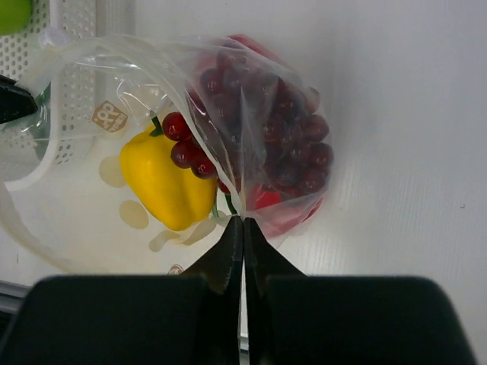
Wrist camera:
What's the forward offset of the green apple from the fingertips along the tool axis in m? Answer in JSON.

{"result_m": 0.310}

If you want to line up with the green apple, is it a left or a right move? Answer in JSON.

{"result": "left"}

